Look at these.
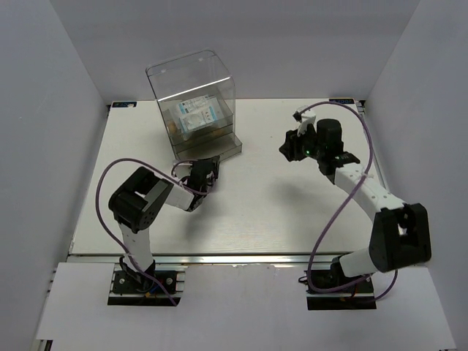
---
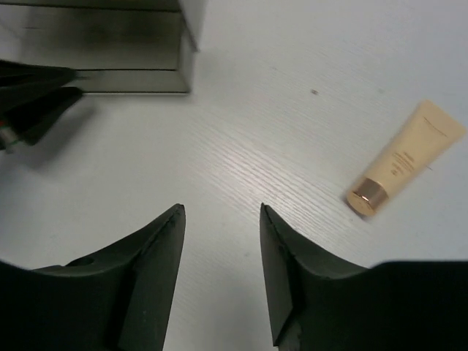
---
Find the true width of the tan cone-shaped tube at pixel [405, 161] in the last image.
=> 0.042 m
